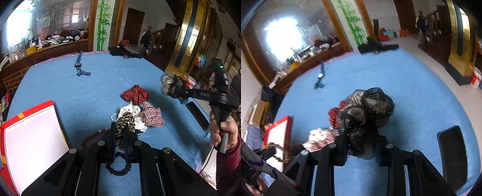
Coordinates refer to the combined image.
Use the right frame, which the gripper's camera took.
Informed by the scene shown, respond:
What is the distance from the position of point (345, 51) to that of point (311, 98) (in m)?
0.581

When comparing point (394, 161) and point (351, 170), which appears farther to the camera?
point (351, 170)

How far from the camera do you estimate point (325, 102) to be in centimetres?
33.7

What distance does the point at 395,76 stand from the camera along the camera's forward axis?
31.0 centimetres

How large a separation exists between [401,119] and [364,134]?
14.4cm

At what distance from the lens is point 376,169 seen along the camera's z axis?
154 mm

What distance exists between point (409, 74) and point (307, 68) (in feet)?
2.912

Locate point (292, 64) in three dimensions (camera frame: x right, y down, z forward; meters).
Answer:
(-0.690, -0.411, 0.700)

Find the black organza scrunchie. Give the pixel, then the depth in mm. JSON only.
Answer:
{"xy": [367, 108], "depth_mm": 112}

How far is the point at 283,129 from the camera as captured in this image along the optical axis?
0.314 meters

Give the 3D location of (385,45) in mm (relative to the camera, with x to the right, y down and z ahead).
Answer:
(158, -358, 463)

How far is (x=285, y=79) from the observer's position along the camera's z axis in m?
0.816

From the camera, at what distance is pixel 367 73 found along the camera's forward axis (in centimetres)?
37.1

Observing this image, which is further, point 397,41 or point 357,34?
point 397,41

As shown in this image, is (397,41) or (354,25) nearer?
(354,25)

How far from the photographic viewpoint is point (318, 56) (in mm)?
704

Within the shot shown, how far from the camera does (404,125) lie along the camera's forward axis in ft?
0.641

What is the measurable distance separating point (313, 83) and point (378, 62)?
0.377 m
